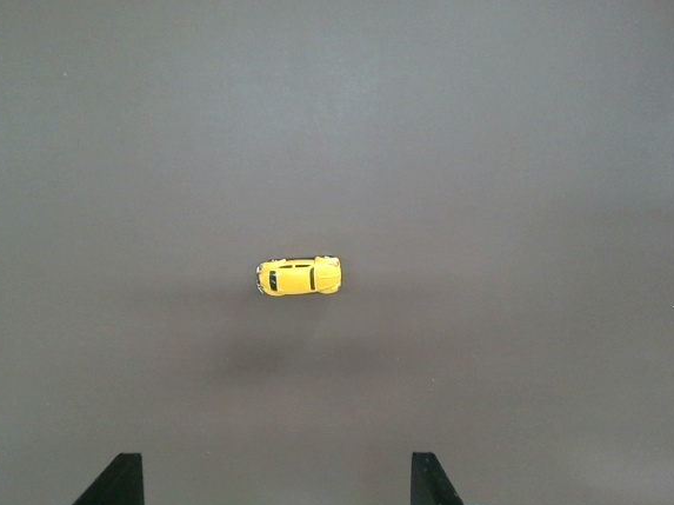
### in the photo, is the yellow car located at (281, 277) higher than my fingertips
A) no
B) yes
B

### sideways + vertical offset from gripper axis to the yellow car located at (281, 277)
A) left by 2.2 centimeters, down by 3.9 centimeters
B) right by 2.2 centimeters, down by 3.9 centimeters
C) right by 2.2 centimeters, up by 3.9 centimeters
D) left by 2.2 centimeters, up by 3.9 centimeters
D

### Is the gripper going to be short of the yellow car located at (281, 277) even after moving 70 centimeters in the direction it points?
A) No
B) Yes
A

